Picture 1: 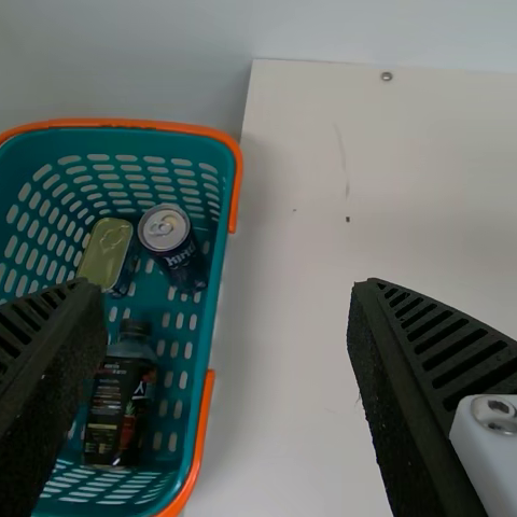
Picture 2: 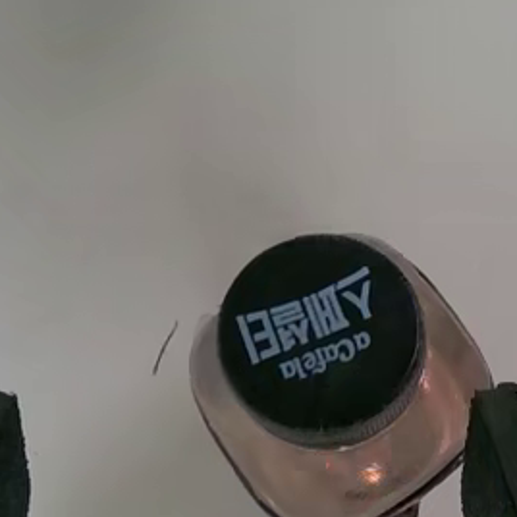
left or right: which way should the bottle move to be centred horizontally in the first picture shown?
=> Right.
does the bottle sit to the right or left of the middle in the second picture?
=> Right.
